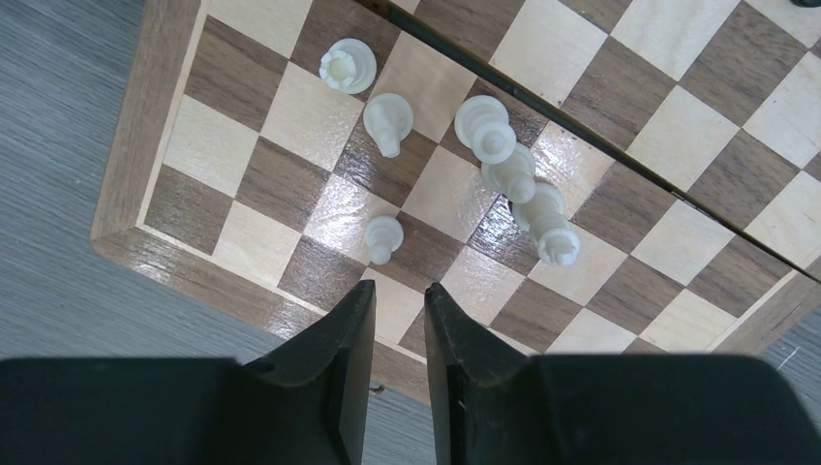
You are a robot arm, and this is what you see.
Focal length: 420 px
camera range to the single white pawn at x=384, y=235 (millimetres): 172
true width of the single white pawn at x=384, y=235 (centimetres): 1.6
